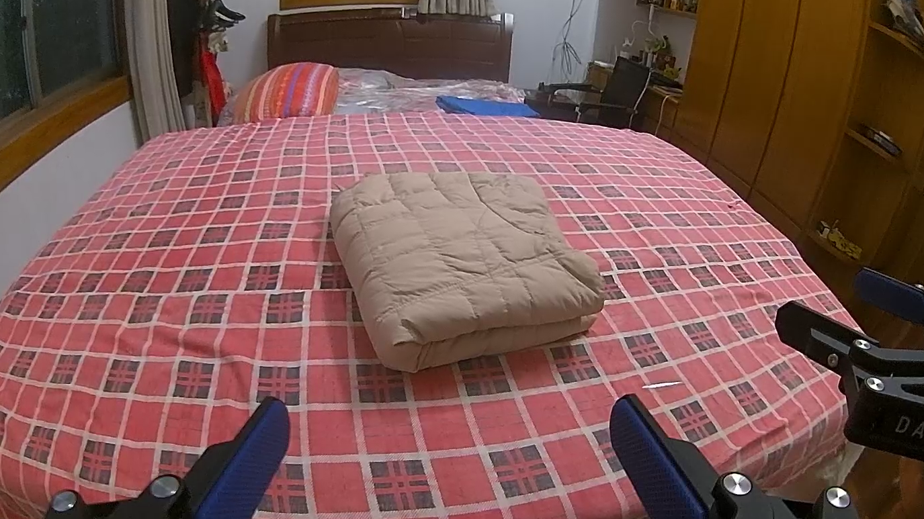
Q1. Tell me if the folded beige quilted garment is wider than 200 millimetres. (yes/no)
A1. No

Q2. Which object, the striped pillow or the bed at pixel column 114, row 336, has more distance to the camera?
A2. The striped pillow

Q3. Give me the depth of the folded beige quilted garment. No need to be exact. Spell it out.
A3. Two hundred fifty-four millimetres

